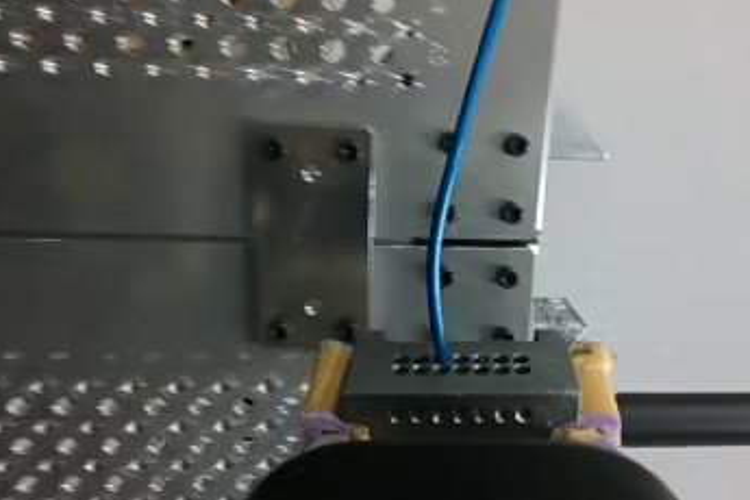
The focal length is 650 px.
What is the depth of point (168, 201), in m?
0.280
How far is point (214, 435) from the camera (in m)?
0.309
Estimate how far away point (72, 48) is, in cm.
26.3
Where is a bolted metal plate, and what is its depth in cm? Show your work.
Position in the image: (309, 238)
Edges: (308, 127), (308, 346)
Apparent size = 346 - 127 = 219 px
Real size: about 9.7 cm
Depth = focal length * real size / apparent size = 650 * 9.7 / 219 = 28.8 cm
